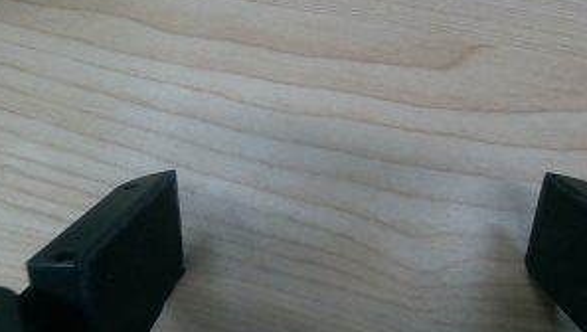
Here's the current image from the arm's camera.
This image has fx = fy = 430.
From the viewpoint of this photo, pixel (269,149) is 4.6 in away.
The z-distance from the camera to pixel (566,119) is 4.6 in.
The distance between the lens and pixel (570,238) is 2.9 in.
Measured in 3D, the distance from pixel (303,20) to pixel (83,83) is 2.7 in.
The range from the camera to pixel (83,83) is 5.1 in.
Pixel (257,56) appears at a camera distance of 5.2 in.
